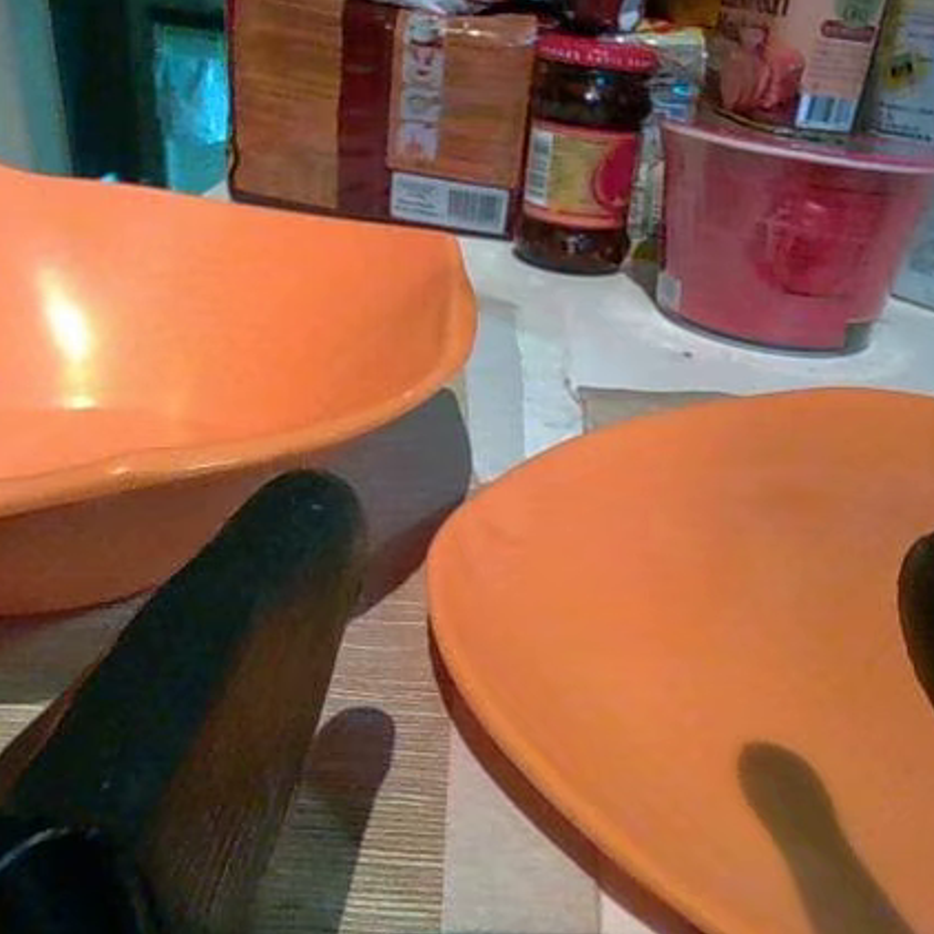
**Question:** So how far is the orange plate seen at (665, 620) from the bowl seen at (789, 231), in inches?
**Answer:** about 9.1 inches

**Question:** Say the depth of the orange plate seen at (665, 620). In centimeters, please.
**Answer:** about 18.8 centimeters

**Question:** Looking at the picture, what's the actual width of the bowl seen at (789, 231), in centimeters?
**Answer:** about 10.2 centimeters

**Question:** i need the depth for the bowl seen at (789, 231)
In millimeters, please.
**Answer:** about 364 millimeters

